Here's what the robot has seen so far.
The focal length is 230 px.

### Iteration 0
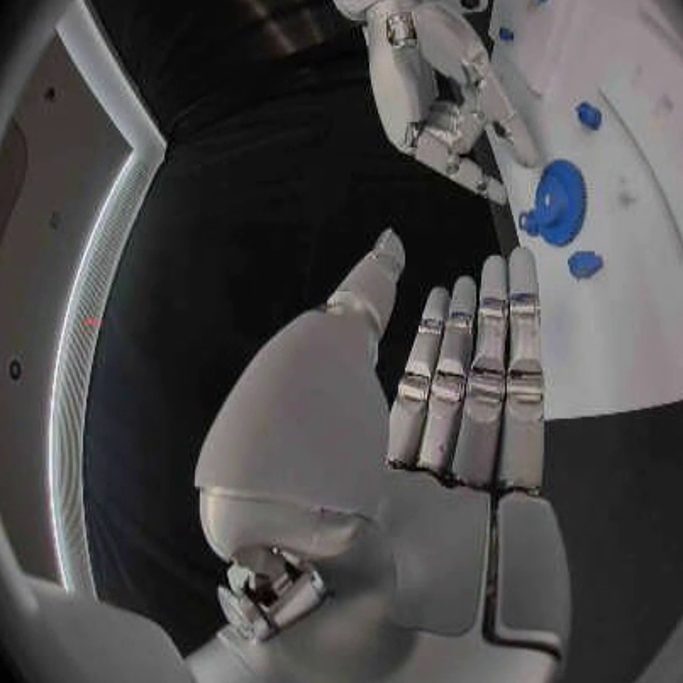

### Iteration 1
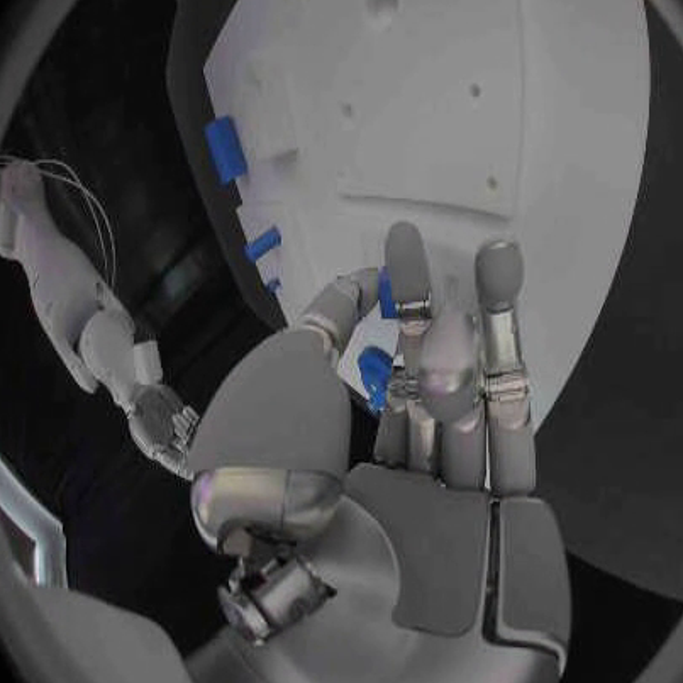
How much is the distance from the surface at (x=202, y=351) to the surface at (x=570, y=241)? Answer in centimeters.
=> 154.0
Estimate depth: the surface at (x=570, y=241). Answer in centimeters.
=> 6.2
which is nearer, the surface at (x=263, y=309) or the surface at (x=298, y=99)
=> surface at (x=298, y=99)
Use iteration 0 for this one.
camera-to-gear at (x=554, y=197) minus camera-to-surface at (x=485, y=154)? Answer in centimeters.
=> -15.8
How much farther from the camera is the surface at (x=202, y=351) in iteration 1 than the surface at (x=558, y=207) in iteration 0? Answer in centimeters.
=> 115.7
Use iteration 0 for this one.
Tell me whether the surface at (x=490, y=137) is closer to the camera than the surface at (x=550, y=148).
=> nope
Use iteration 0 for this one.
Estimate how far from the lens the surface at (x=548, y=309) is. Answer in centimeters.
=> 16.5
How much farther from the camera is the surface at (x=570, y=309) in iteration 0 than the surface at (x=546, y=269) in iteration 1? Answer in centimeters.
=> 5.6
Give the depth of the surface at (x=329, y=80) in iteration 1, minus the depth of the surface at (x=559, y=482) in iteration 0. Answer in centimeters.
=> -3.4
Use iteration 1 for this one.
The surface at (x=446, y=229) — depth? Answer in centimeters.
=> 10.6
